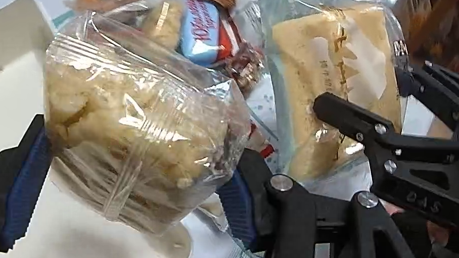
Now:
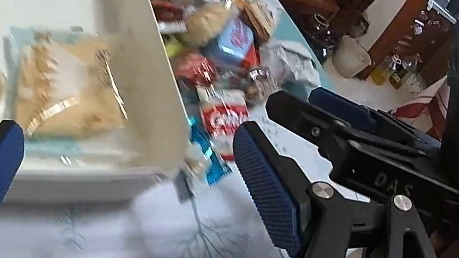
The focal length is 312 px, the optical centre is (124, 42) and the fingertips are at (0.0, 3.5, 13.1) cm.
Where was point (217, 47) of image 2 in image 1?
[184, 54]
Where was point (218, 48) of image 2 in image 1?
[186, 54]
